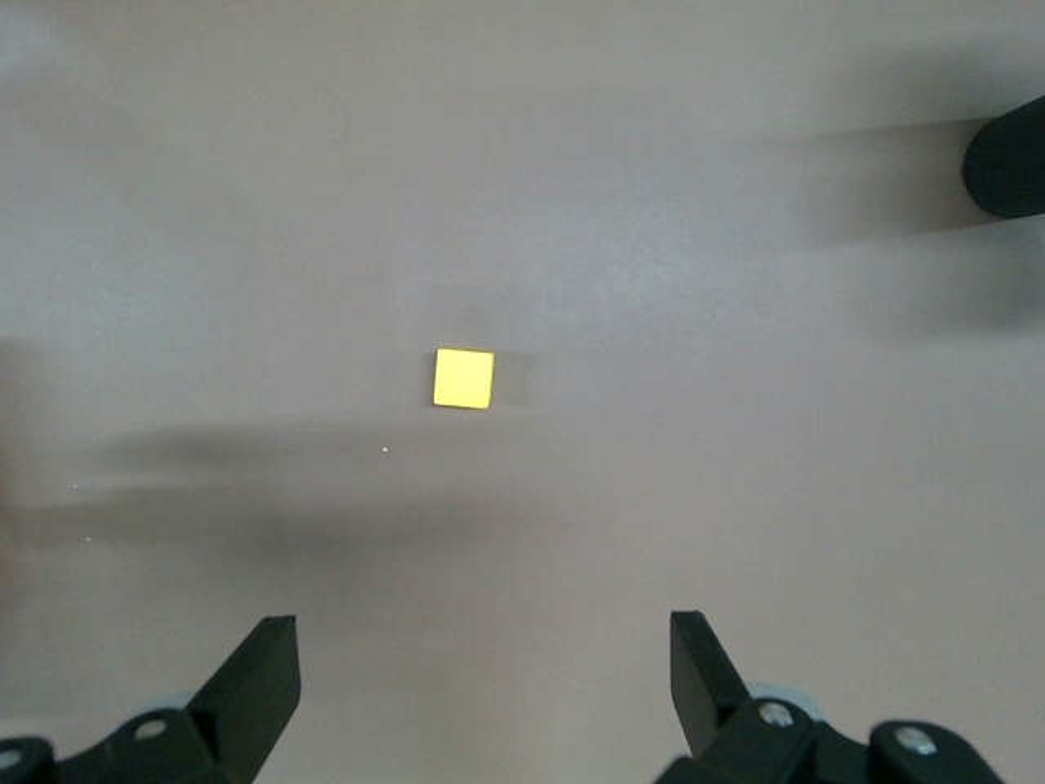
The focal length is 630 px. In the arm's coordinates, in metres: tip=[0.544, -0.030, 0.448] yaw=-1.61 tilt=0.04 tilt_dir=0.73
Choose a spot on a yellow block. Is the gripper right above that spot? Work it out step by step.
Yellow block: pixel (464, 378)
Spot straight below the gripper: (525, 416)
Offset right in the image ≈ -0.051 m
Offset up in the image ≈ 0.042 m
Image right, in the arm's axes = (cos(yaw), sin(yaw)) = (cos(-1.61), sin(-1.61)) = (-0.039, -0.999)
Image up, in the arm's axes = (-sin(yaw), cos(yaw)) = (0.999, -0.039)
Move = offset right × image right + offset up × image up = -0.051 × (-0.039, -0.999) + 0.042 × (0.999, -0.039) = (0.044, 0.049) m
New position = tip + move = (0.544, -0.030) + (0.044, 0.049) = (0.588, 0.019) m
Length of the move = √(0.044² + 0.049²) = 0.066 m
Lined up (within 0.02 m)? 0.066 ≥ 0.02, so no
